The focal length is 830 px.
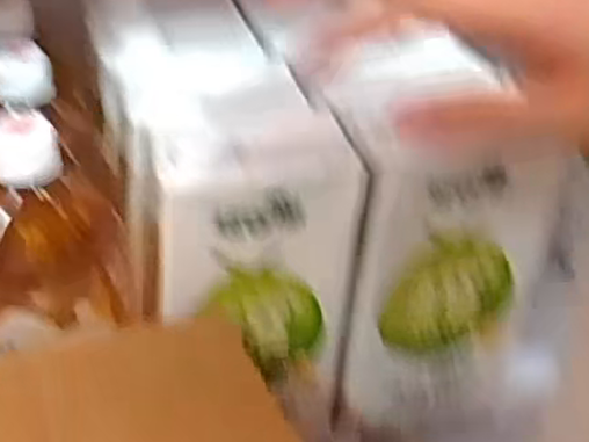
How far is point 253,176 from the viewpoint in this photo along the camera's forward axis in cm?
37.9

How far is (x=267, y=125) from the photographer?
41.3cm

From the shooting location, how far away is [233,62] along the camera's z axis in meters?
0.455

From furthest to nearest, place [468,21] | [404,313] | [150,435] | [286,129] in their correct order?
[404,313]
[286,129]
[150,435]
[468,21]

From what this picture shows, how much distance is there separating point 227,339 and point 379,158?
0.109 metres

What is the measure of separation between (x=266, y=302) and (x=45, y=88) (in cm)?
15.5

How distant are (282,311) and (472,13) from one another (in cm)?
17.5

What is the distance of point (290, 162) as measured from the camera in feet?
1.268

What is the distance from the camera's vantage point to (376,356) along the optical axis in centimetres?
46.7

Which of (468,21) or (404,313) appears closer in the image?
(468,21)

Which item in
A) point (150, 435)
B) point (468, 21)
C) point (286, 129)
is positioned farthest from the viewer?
point (286, 129)

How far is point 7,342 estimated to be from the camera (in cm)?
37.0

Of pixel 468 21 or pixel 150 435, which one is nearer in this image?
pixel 468 21

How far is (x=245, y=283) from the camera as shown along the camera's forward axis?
411 millimetres

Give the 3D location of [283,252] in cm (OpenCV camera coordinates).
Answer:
(-0.7, 1.5, 40.6)

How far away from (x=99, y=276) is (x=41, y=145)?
0.230ft

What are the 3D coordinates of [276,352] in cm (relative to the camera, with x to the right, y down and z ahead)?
(-1.1, 6.5, 43.2)

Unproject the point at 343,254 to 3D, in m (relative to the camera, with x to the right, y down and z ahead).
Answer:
(0.021, 0.016, 0.417)

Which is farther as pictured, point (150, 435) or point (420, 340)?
point (420, 340)

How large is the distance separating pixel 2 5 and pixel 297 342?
0.247 meters

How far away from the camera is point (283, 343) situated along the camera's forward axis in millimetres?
431

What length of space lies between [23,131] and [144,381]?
4.90 inches

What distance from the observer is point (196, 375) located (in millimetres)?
382
